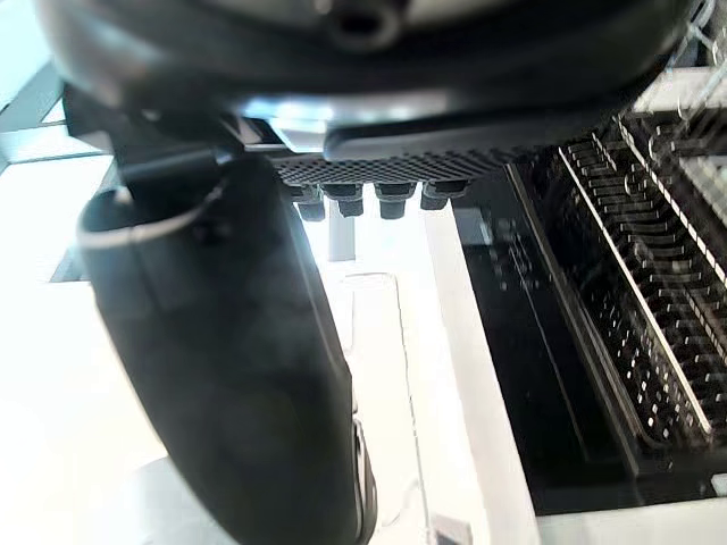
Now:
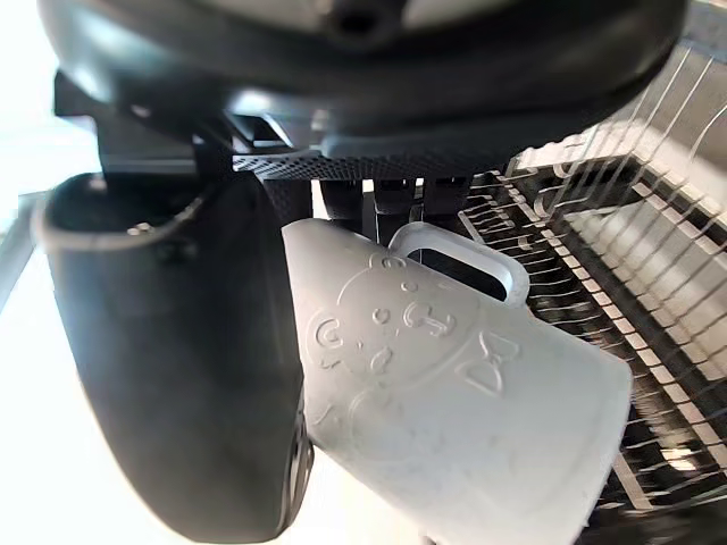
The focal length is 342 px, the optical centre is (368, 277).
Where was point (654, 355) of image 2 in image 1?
out of view
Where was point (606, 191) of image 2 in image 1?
[722, 141]
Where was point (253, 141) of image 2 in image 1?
on the gripper
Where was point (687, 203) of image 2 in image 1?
out of view
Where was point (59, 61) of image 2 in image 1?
on the gripper
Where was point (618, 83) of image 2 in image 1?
on the gripper
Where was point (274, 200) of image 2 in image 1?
hidden
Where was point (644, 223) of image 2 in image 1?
out of view
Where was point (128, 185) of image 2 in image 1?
on the gripper
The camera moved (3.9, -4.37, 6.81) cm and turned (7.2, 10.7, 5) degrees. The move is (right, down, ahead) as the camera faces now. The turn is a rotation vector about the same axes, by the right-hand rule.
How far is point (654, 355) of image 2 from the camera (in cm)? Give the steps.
Match in image 1: out of view, so can't triangulate
Depth by eye ≈ 38.2 cm
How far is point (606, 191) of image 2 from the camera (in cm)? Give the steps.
Match in image 1: (722, 141)
Lens distortion: too large to triangulate
Depth by eye ≈ 58.0 cm
